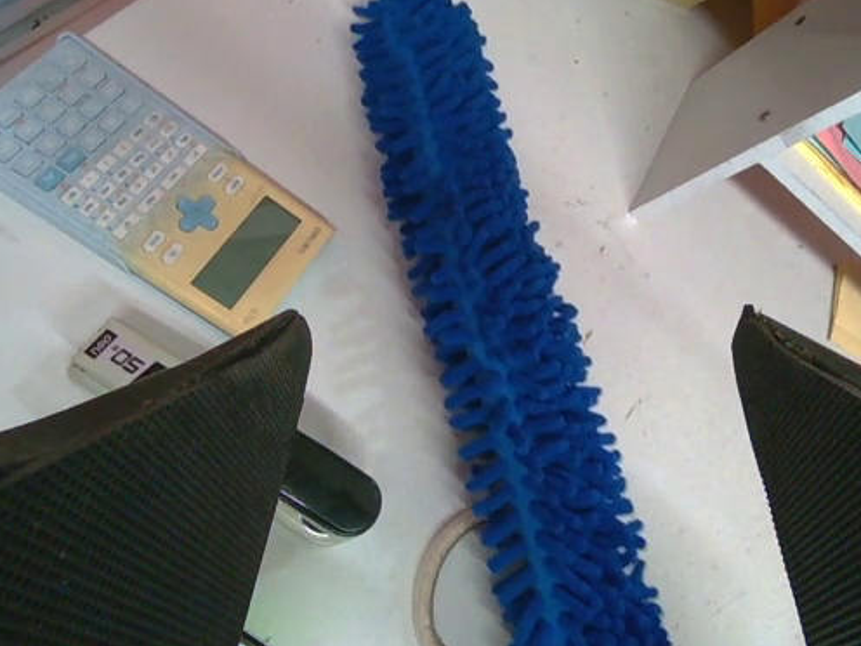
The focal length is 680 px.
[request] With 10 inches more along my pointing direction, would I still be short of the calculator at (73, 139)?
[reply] no
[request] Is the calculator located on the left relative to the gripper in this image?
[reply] yes
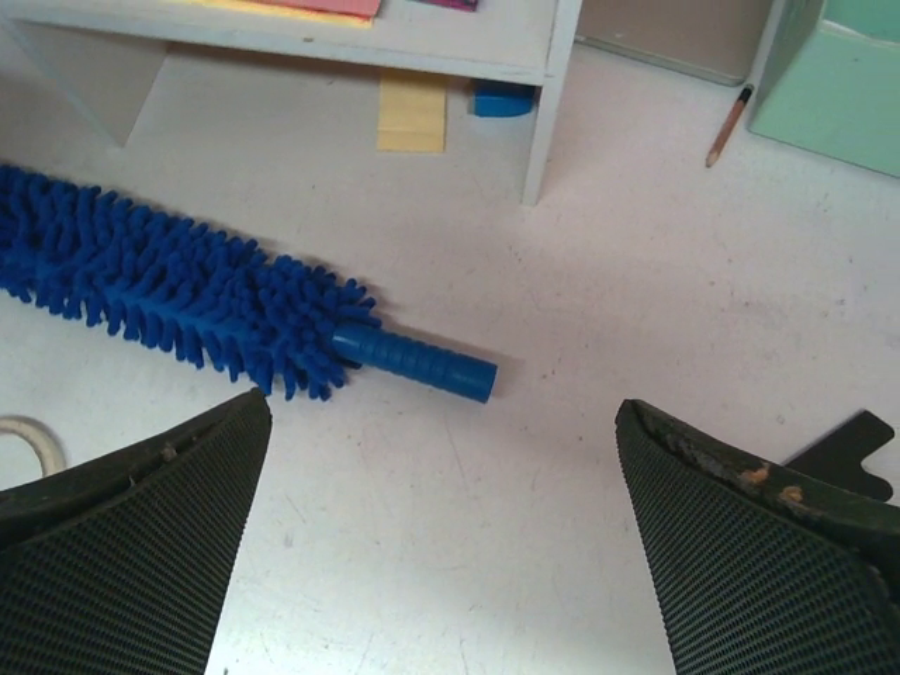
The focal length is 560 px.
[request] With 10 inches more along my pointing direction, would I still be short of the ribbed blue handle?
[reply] no
